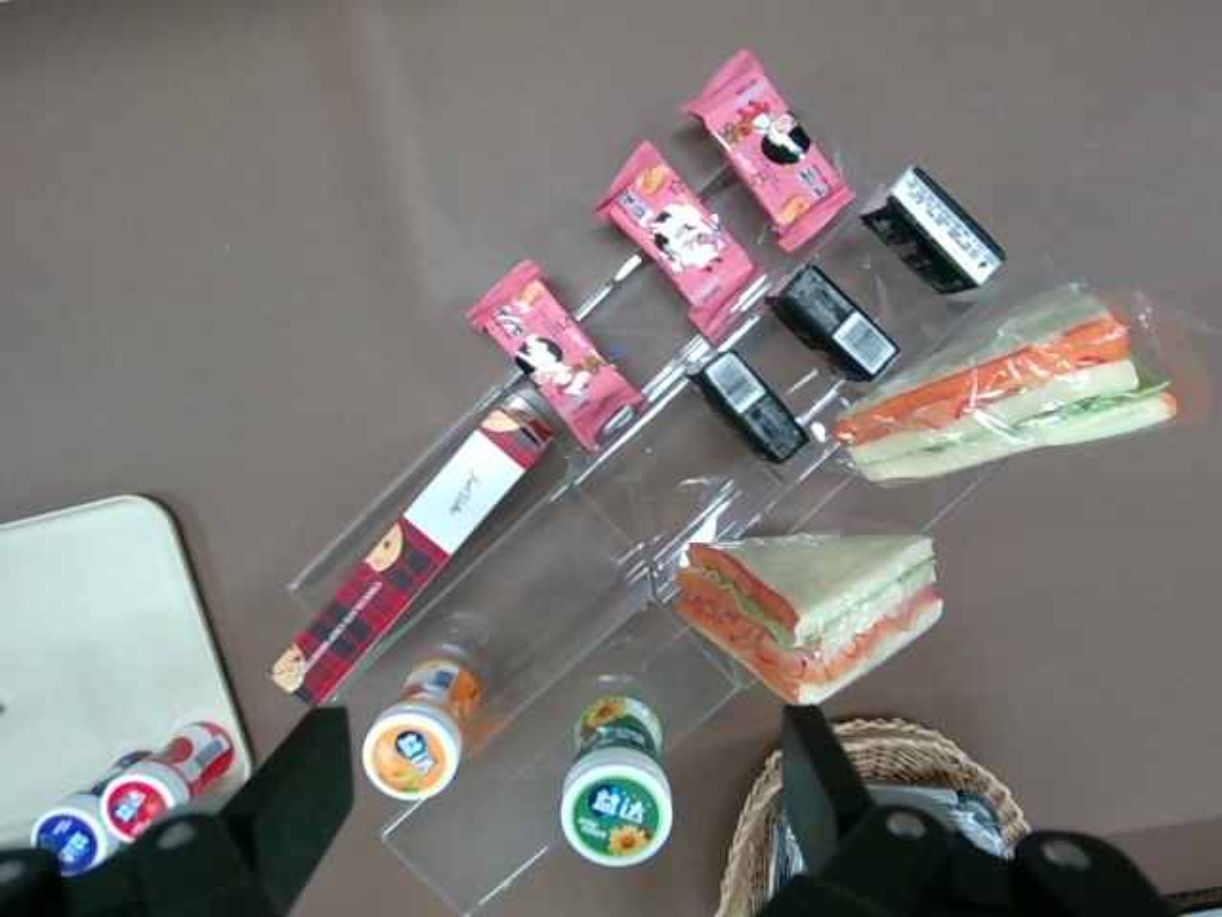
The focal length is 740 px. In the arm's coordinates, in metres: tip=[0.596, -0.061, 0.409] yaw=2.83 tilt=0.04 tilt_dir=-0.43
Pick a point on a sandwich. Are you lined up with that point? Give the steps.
Sandwich: pixel (808, 610)
Spot straight below the gripper: (632, 462)
Error right in the image ≈ 0.083 m
Error up in the image ≈ -0.034 m
Image right, in the arm's axes = (cos(yaw), sin(yaw)) = (cos(2.83), sin(2.83)) = (-0.952, 0.307)
Image up, in the arm's axes = (-sin(yaw), cos(yaw)) = (-0.307, -0.952)
Move = error right * image right + error up * image up = 0.083 * (-0.952, 0.307) + (-0.034) * (-0.307, -0.952) = (-0.069, 0.058) m
New position = tip + move = (0.596, -0.061) + (-0.069, 0.058) = (0.527, -0.003) m
Distance to move = sqrt((-0.069)^2 + 0.058^2) = 0.090 m
Lined up (within 0.02 m)? 0.090 >= 0.02, so no
